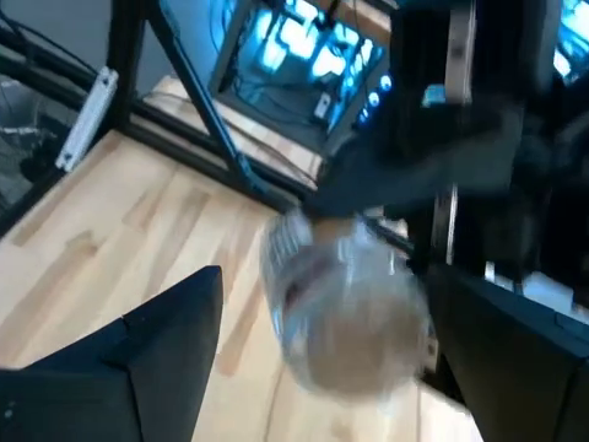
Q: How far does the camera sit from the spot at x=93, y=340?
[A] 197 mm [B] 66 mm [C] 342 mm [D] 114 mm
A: [B] 66 mm
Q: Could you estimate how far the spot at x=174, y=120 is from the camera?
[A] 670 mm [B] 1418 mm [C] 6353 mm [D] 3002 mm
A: [A] 670 mm
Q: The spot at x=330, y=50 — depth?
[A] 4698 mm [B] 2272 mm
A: [B] 2272 mm
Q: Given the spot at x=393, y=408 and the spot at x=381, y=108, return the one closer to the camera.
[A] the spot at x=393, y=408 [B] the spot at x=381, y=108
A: [B] the spot at x=381, y=108
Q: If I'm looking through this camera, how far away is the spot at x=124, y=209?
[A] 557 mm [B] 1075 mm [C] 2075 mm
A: [A] 557 mm
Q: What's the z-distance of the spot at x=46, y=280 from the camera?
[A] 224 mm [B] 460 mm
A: [B] 460 mm
